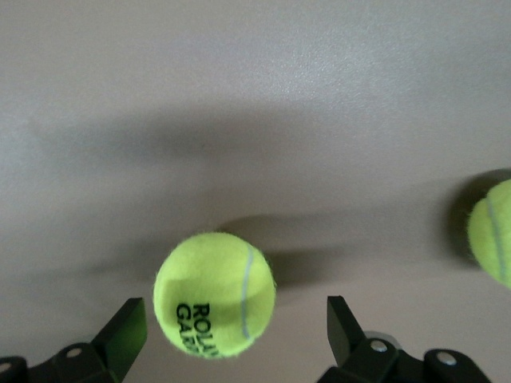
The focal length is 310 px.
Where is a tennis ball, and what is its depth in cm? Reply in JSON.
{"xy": [213, 297], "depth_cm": 14.6}
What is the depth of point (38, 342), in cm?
22.7
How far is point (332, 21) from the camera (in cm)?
16.7
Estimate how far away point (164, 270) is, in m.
0.16
